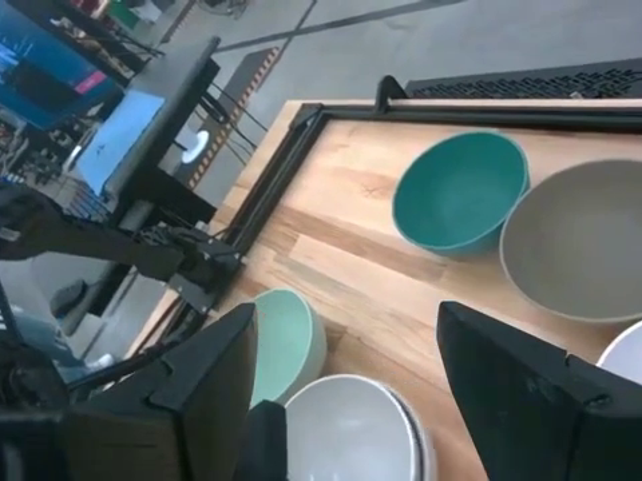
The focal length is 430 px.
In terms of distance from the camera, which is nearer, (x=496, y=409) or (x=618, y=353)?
(x=496, y=409)

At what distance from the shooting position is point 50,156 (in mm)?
3161

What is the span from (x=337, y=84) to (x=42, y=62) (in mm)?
1909

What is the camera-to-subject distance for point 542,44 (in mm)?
1749

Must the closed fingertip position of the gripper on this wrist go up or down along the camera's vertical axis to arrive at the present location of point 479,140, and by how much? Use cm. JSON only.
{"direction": "up", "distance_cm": 13.1}

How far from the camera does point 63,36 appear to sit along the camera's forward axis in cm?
79.3

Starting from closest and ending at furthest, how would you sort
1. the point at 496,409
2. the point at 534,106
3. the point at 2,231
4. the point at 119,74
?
1. the point at 496,409
2. the point at 2,231
3. the point at 534,106
4. the point at 119,74

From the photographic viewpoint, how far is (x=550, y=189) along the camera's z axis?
41.0 centimetres

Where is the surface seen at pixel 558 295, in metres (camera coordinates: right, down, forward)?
(0.209, 0.049, 0.388)

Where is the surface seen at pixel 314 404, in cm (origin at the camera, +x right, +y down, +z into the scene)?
(-0.6, 16.2, 42.7)

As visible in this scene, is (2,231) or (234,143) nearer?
(2,231)

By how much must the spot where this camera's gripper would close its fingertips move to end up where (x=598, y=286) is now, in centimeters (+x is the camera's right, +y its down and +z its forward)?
(23.5, 2.1, 27.4)

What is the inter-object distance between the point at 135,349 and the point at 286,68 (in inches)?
105.78

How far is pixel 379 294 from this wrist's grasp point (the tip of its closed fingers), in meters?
0.455

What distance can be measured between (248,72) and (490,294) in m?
3.431

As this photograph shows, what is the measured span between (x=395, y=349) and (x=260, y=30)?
391.5 centimetres

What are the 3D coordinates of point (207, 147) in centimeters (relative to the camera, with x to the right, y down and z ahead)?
(-84.3, -69.0, 319.7)

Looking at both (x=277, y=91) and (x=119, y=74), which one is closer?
(x=119, y=74)

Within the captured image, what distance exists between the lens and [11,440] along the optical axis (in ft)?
0.111

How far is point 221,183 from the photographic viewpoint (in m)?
2.867

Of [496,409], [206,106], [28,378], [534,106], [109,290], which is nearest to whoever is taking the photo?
[496,409]

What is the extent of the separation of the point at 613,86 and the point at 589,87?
4.7 centimetres

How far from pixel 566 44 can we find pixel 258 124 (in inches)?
73.60

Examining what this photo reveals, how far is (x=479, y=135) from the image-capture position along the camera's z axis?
48.9cm

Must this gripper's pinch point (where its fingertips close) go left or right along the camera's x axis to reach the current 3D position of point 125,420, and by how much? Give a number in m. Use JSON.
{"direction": "left", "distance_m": 0.027}

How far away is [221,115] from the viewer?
152.4 cm

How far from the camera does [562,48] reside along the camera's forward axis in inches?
65.81
